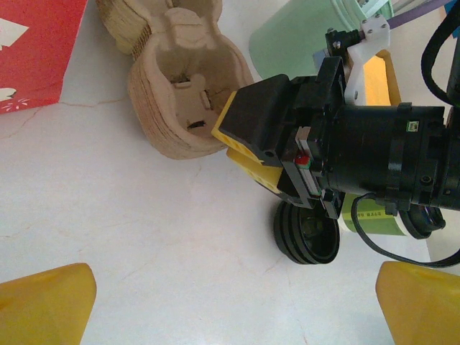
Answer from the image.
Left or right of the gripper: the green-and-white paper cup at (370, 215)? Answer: right
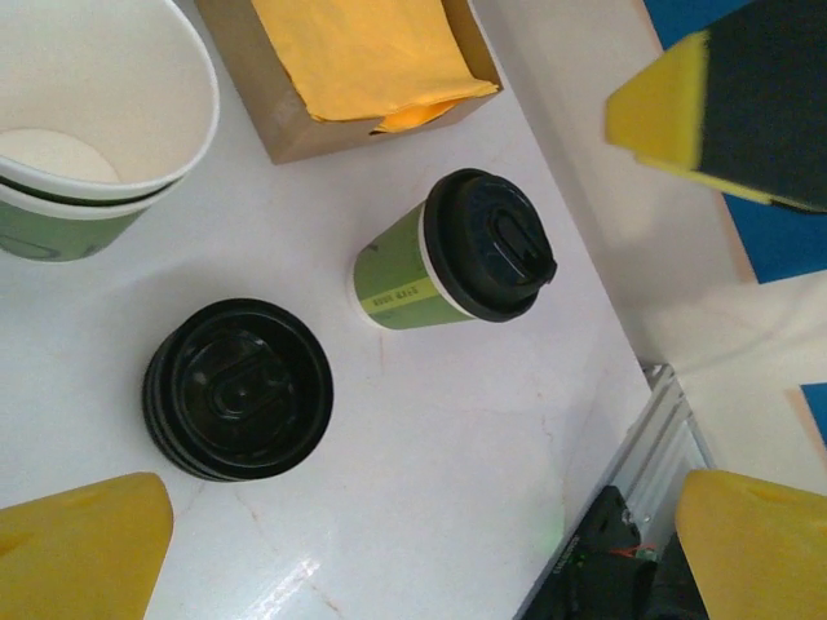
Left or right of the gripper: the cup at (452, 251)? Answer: right
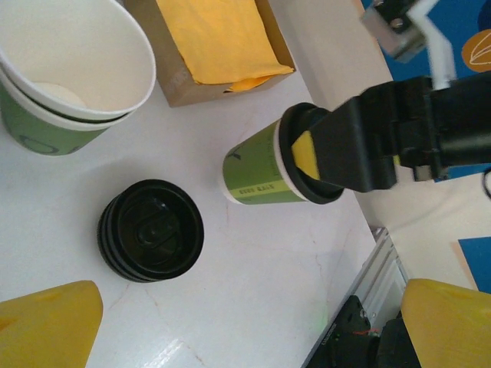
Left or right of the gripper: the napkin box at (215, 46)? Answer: left
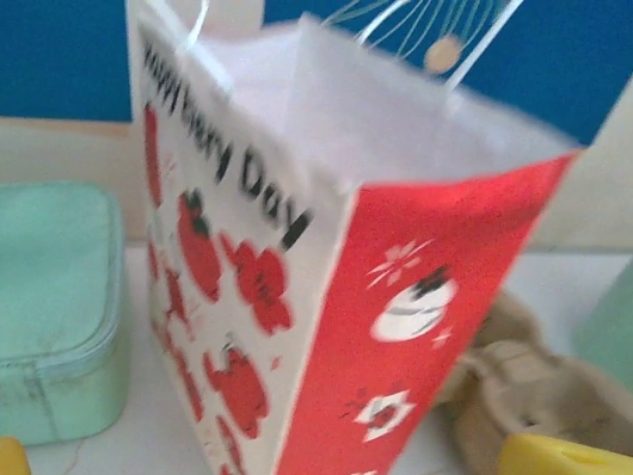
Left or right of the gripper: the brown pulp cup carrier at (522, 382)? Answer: right
